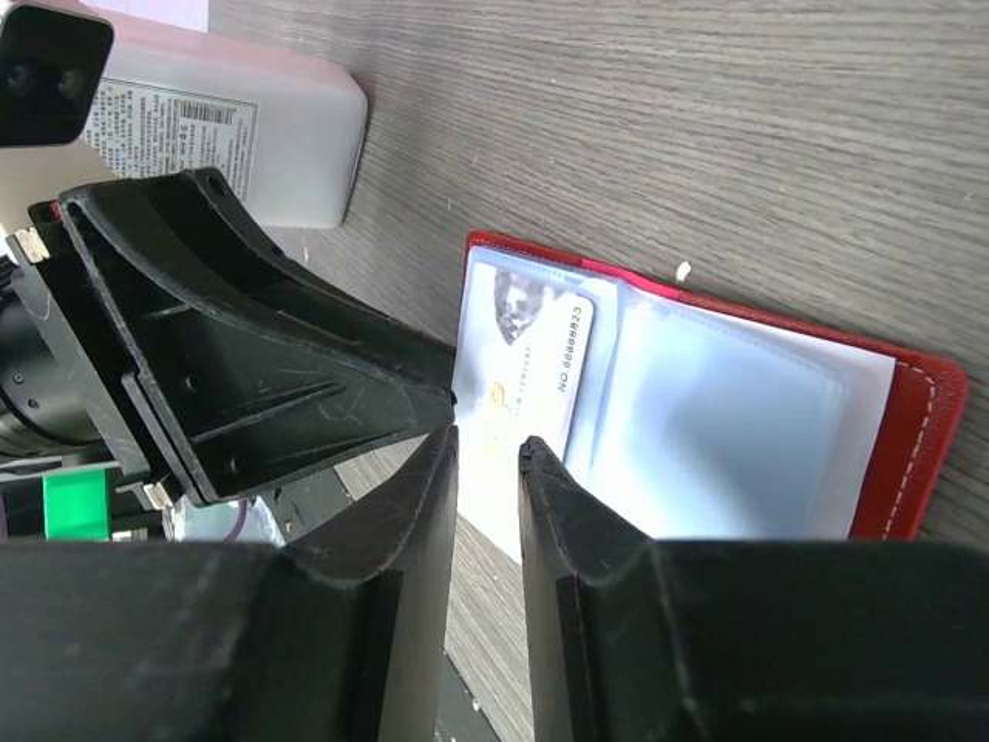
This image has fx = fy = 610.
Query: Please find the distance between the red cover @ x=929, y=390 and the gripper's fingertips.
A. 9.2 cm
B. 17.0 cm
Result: A
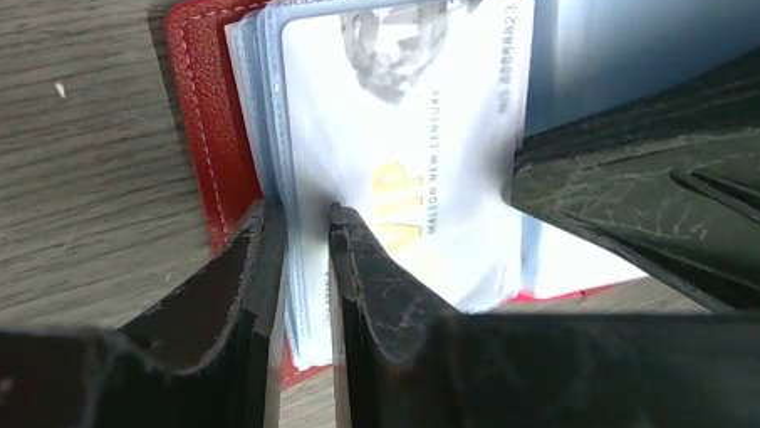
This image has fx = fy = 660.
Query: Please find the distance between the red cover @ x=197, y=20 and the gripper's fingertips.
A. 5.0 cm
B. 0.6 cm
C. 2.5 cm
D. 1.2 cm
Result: A
